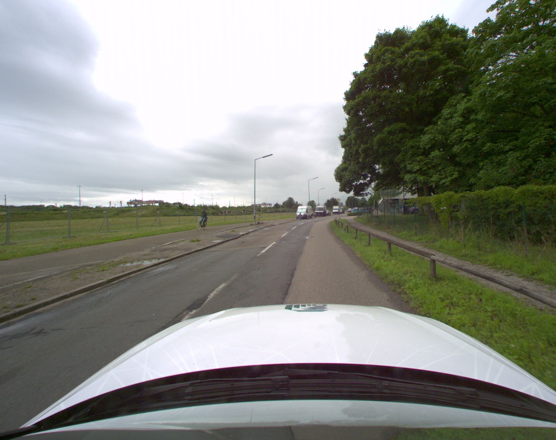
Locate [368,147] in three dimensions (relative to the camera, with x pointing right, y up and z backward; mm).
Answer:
(6121, 4853, -16722)

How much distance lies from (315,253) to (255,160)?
26.6m

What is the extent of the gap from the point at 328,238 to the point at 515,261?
28.0 feet

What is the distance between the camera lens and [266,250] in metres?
9.89

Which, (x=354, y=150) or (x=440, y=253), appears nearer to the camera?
(x=440, y=253)

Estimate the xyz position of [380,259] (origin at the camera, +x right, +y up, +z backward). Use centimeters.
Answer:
(261, -99, -640)

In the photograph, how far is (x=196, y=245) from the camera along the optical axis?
13604mm

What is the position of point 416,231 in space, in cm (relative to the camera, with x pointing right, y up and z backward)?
(780, -65, -1391)

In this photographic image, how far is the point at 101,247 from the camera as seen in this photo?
1308cm

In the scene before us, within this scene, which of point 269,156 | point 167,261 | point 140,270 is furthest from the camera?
point 269,156

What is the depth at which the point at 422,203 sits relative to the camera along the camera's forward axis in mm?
10744

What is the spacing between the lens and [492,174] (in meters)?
9.02

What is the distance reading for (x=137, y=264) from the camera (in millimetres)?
9235

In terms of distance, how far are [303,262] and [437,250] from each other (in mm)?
4498

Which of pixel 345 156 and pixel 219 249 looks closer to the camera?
pixel 219 249

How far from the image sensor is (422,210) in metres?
10.8

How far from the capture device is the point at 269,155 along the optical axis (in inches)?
1297

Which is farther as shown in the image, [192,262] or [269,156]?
[269,156]

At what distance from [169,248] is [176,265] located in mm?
4929

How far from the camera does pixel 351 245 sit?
32.5 ft

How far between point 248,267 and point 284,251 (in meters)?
2.49

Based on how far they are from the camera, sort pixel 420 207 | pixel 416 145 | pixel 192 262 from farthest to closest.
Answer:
pixel 416 145 > pixel 420 207 > pixel 192 262

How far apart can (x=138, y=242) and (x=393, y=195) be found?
44395 millimetres
